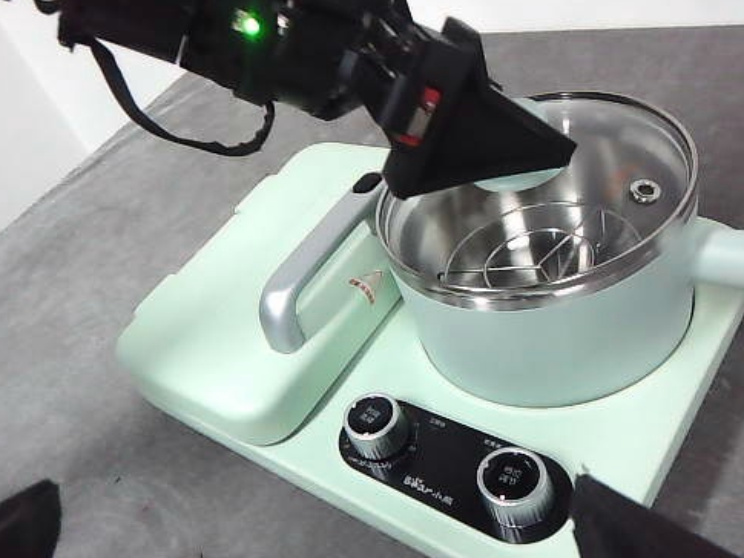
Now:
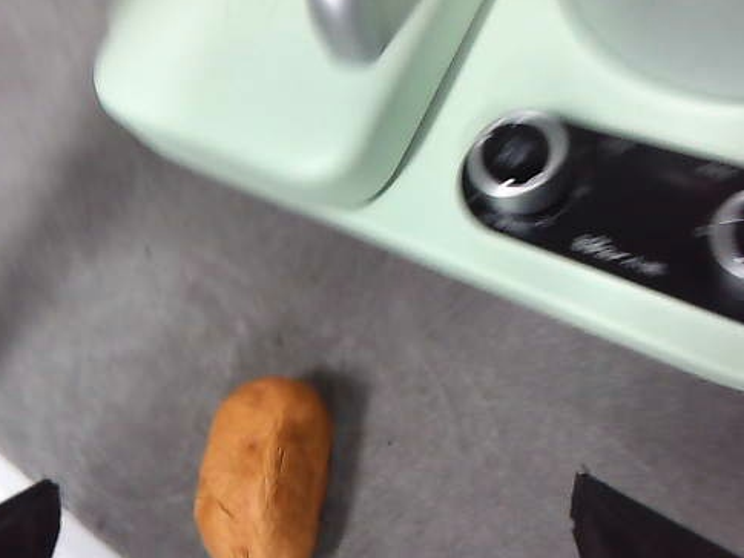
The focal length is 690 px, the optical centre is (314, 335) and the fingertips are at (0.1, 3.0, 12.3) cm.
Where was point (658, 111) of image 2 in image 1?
[461, 403]
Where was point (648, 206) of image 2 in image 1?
[448, 460]
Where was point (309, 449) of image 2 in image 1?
out of view
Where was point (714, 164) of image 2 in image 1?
[484, 435]
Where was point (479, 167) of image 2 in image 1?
[348, 423]
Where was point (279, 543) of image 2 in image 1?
out of view
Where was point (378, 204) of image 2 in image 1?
[283, 445]
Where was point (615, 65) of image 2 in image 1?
[439, 376]
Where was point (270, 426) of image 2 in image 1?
out of view
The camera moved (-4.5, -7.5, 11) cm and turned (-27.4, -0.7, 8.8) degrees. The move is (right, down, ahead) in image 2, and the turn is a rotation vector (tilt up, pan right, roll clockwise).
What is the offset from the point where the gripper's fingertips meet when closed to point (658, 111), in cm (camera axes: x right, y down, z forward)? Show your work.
Match in image 1: (461, 403)
Lens distortion: small
Corrected for the turn = (461, 403) rotated by (27.4, 0.7, -8.8) degrees = (464, 33)
Disparity in x = 464 - 658 = -194 px
Pixels from centre = 464 - 314 = 150 px
Depth = (focal length * move right - pixels from centre * move ahead) / disparity = (690 * (-4.5) - 150 * 11) / (-194) = (-3105 - 1650) / (-194) = -4755 / (-194) = 24.5 cm
Right of the camera = (x - centre x) * depth / focal length = (658 - 314) * 24.5 / 690 = 12.2 cm
Down from the camera = (y - centre y) * depth / focal length = (111 - 335) * 24.5 / 690 = -8.0 cm
Offset = (right, down, depth) - fingertips = (12.2, -8.0, 24.5) - (0.1, 3.0, 12.3) = (12.1, -11.0, 12.2) cm
Would closing now pinch that exact spot? no
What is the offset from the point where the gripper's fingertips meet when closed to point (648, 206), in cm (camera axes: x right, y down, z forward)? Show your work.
Match in image 1: (448, 460)
Lens distortion: small
Corrected for the turn = (448, 460) rotated by (27.4, 0.7, -8.8) degrees = (454, 99)
Disparity in x = 454 - 648 = -194 px
Pixels from centre = 454 - 314 = 140 px
Depth = (focal length * move right - pixels from centre * move ahead) / disparity = (690 * (-4.5) - 140 * 11) / (-194) = (-3105 - 1540) / (-194) = -4645 / (-194) = 23.9 cm
Right of the camera = (x - centre x) * depth / focal length = (648 - 314) * 23.9 / 690 = 11.6 cm
Down from the camera = (y - centre y) * depth / focal length = (206 - 335) * 23.9 / 690 = -4.5 cm
Offset = (right, down, depth) - fingertips = (11.6, -4.5, 23.9) - (0.1, 3.0, 12.3) = (11.5, -7.5, 11.6) cm
Would closing now pinch that exact spot? no
